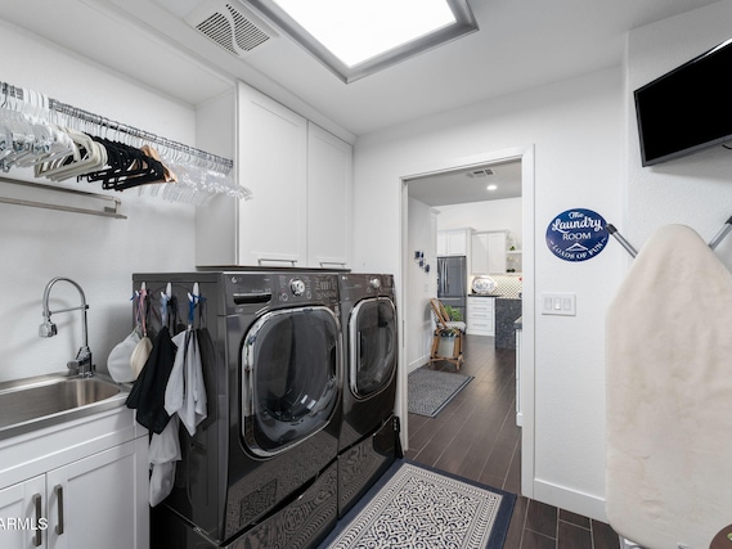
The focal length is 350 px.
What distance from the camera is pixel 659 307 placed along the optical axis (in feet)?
4.75

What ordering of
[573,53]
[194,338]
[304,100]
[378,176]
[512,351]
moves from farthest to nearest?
[512,351]
[378,176]
[304,100]
[573,53]
[194,338]

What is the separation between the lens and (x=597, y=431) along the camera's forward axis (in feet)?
6.32

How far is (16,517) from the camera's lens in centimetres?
110

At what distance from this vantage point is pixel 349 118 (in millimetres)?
2484

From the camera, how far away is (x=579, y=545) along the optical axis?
5.74 feet

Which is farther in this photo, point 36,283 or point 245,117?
point 245,117

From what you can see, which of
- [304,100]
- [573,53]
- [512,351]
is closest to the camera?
[573,53]

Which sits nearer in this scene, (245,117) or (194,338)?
(194,338)

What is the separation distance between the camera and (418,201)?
16.1ft

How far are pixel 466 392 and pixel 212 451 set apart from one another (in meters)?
3.03

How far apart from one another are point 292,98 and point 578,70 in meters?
1.63

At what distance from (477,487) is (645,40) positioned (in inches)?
99.8

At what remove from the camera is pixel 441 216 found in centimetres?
797

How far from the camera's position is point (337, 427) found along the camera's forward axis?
1871 millimetres

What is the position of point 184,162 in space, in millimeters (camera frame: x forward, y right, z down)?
(1714, -884, -546)

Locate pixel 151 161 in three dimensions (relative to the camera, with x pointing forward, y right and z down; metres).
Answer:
(1.47, -0.90, -0.47)

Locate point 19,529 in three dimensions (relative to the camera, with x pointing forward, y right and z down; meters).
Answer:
(1.10, -1.08, 0.80)

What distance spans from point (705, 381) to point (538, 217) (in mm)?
1082

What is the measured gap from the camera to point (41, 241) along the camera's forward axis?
1.58m

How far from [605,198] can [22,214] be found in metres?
2.82

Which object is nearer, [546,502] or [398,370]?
[546,502]

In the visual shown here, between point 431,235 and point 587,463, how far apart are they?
3840 millimetres
